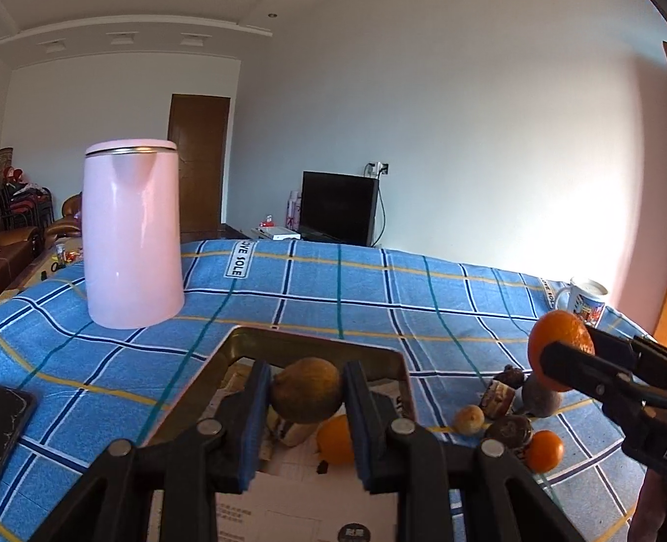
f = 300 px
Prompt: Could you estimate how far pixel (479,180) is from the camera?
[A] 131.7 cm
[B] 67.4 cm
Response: [A] 131.7 cm

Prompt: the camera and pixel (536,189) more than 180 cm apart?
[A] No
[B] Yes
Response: [A] No

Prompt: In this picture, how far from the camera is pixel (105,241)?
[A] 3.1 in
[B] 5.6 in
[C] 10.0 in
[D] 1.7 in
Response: [C] 10.0 in

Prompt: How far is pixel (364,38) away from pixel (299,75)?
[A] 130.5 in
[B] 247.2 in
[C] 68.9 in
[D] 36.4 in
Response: [D] 36.4 in

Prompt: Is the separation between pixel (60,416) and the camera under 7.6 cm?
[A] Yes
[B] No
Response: [B] No

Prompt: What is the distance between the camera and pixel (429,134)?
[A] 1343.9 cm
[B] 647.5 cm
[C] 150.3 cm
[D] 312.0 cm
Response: [C] 150.3 cm

